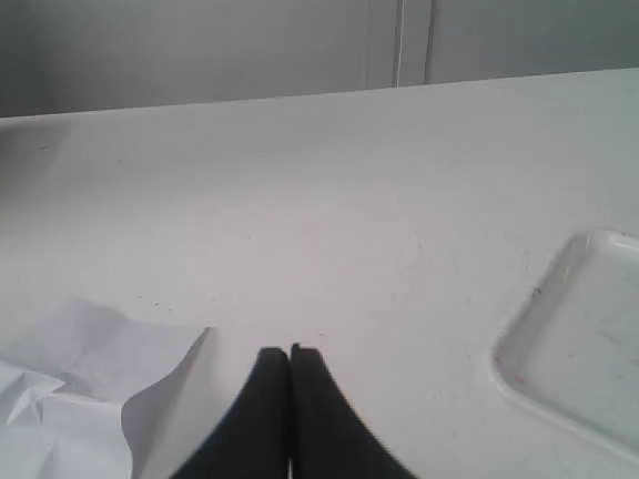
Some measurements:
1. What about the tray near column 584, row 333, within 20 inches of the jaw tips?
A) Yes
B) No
A) Yes
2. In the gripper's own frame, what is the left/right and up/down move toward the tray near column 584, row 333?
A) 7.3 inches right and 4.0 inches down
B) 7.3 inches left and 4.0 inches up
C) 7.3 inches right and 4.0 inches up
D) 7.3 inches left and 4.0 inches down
A) 7.3 inches right and 4.0 inches down
